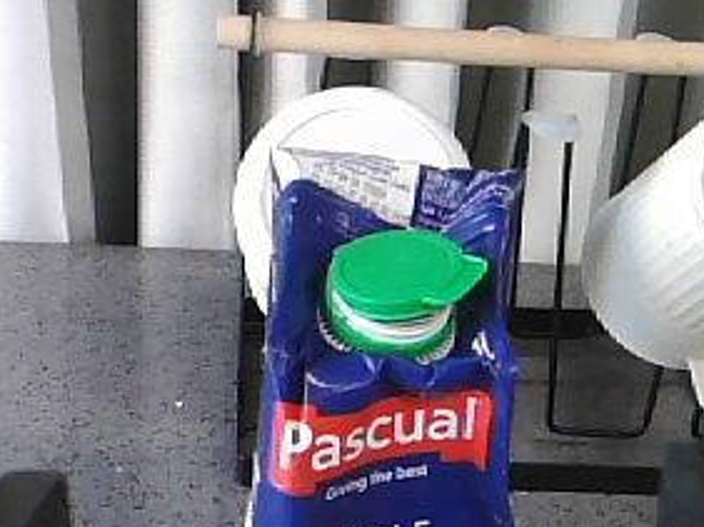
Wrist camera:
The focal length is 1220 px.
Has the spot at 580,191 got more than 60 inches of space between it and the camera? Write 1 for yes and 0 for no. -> 0
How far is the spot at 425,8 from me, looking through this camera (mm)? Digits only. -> 613
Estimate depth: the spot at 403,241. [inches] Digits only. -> 10.9
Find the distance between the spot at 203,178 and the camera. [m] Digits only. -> 0.661
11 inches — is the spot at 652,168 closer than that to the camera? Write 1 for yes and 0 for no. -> 0
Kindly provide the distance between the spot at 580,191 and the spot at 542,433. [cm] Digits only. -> 18.3
